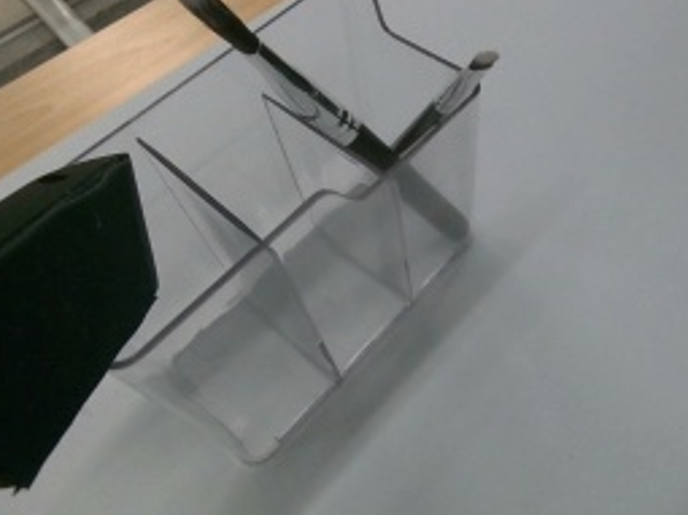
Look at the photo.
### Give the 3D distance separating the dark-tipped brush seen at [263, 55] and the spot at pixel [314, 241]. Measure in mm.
Around 55mm, point to point.

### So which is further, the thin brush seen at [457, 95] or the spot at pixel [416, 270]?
That's the spot at pixel [416, 270].

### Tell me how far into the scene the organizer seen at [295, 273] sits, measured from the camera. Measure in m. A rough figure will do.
I'd estimate 0.15m.

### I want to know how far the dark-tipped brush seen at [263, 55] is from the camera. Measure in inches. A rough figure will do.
Depth: 6in.

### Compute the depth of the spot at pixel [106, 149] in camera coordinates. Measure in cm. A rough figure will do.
Somewhere near 16cm.

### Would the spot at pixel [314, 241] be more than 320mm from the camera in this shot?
No

